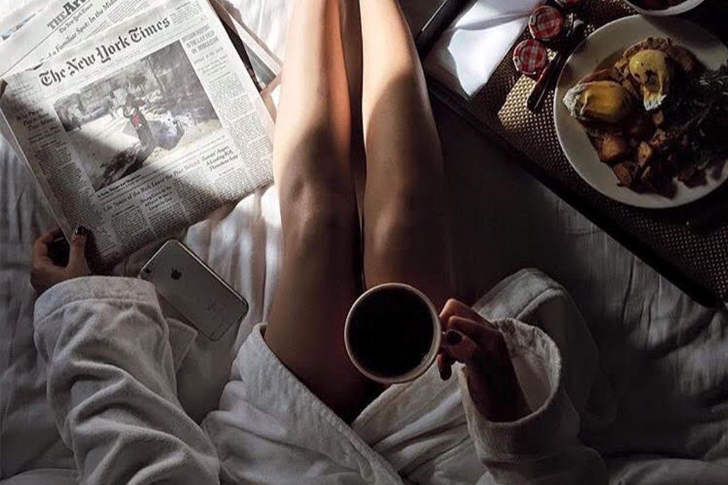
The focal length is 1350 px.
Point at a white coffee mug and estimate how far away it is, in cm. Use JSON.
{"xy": [432, 342], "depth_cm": 124.5}
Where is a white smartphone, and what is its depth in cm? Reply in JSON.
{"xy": [194, 288], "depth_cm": 160.5}
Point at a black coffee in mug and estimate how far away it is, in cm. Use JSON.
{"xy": [390, 331], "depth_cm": 126.8}
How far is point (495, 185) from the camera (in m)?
1.593
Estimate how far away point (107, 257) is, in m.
1.642
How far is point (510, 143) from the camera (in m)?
1.559
